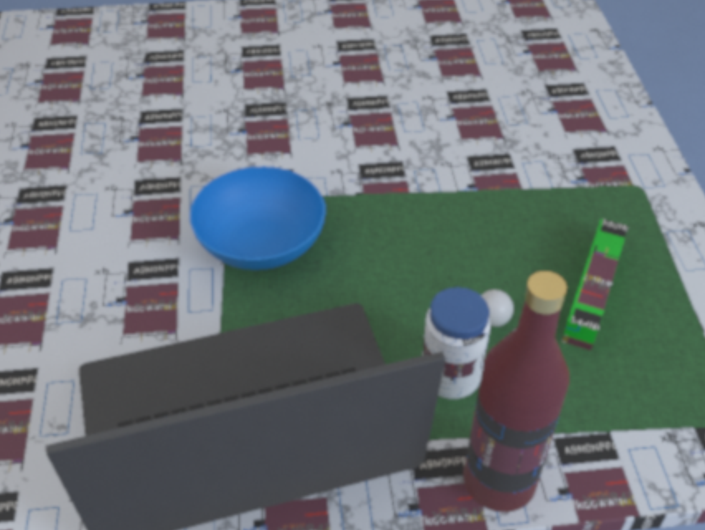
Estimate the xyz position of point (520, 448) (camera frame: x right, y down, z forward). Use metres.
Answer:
(0.152, 0.165, 0.813)

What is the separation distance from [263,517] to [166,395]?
0.590ft

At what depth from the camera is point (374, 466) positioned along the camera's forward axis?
0.900 metres

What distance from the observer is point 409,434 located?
0.866 meters

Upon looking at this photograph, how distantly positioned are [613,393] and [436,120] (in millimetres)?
516

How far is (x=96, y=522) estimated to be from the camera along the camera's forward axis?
0.821m

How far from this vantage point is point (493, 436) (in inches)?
32.11

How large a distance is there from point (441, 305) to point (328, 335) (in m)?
0.167

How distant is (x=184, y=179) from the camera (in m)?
1.239

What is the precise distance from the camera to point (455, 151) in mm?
1283

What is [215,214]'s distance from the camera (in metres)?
1.164

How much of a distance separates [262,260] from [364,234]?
164mm

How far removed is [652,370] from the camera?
102.2 centimetres

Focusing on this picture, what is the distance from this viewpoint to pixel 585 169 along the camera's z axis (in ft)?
4.124

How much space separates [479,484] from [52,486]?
433mm

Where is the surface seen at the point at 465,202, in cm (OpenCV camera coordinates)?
(15.3, -8.4, 120.9)

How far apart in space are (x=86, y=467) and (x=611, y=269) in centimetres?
64.5

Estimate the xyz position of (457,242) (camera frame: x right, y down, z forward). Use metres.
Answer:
(0.136, -0.029, 1.158)
